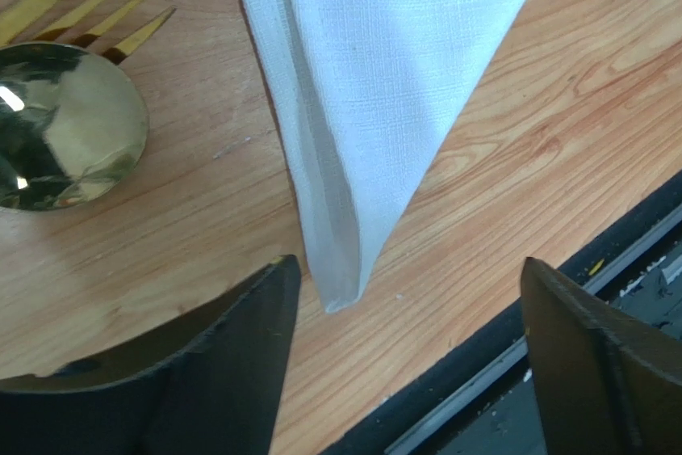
(1) How far apart sideways are the gripper tips and the utensils at [22, 90], and in what direction? No need to be exact.
Solution: left by 86 mm
(2) How far should I advance the hand so its fingertips are level with the utensils at [22, 90]? No need to be exact.
Solution: approx. 11 mm
(3) Is the gold fork at [23, 14] sitting left or right of the fingertips?
Solution: left
(4) How far ahead of the fingertips, along the gripper's axis, is the gold fork at [23, 14]? No need to be exact.
Solution: approx. 34 mm
